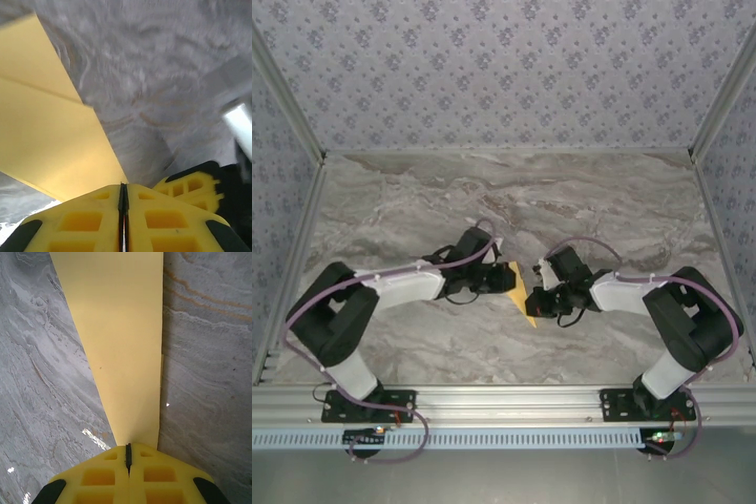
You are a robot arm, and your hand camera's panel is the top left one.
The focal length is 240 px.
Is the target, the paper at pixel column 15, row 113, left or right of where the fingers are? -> Should be left.
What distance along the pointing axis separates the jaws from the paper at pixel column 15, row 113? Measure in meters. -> Roughly 0.037 meters.
